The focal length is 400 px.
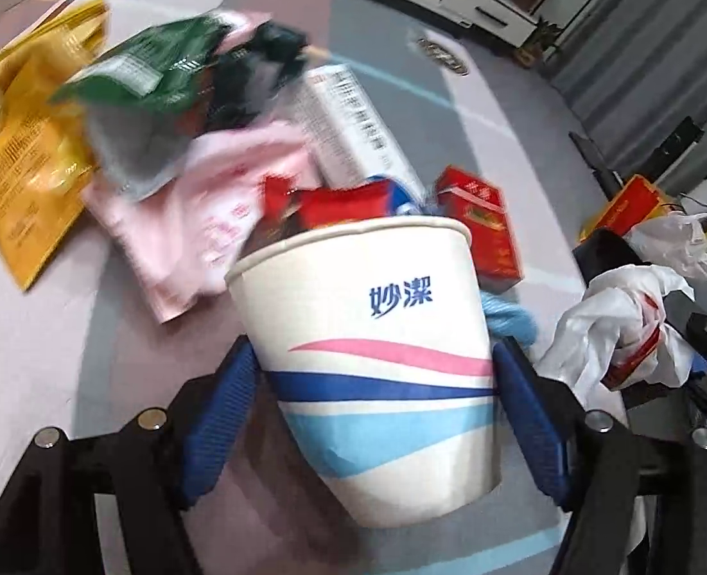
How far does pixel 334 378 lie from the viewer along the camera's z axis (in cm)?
9.9

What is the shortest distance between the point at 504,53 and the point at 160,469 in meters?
2.576

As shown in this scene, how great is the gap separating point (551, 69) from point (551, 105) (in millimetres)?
526

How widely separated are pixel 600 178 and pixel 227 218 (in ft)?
6.904

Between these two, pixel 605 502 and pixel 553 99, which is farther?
pixel 553 99

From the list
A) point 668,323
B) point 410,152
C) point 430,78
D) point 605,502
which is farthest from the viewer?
point 430,78

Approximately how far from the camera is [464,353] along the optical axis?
10.4cm

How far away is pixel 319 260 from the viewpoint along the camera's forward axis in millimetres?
98

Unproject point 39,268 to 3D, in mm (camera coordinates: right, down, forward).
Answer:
(-151, -3, 145)

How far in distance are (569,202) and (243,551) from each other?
162.1 centimetres

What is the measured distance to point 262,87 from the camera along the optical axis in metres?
0.188

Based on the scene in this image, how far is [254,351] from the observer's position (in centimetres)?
11.6

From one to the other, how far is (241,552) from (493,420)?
0.401ft

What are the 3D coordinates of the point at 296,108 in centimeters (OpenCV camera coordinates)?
(-3.6, -10.7, 22.1)

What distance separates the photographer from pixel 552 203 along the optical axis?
131.8 centimetres

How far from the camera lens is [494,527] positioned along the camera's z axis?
192mm

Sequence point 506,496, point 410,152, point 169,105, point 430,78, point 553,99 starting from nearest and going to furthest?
point 169,105
point 506,496
point 410,152
point 430,78
point 553,99

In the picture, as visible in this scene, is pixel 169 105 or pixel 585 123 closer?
pixel 169 105

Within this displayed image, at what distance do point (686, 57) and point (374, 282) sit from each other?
2.546 m

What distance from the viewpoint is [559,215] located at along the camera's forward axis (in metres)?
1.296

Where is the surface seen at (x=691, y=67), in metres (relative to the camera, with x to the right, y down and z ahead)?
(1.873, -1.147, 1.304)

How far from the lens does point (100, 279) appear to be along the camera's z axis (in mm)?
165

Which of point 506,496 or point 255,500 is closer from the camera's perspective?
point 255,500
